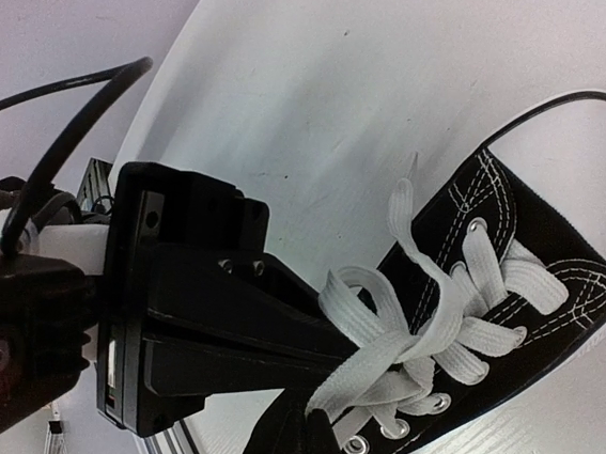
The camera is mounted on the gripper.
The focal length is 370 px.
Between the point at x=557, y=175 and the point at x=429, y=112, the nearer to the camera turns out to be the point at x=557, y=175.
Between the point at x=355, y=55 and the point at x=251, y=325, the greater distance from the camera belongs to the point at x=355, y=55.
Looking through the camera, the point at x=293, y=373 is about 10.1 cm away.
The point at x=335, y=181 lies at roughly 21.7 cm from the camera.
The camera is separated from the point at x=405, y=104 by 19.2 cm.
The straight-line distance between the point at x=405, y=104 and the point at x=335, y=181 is 6.1 cm.
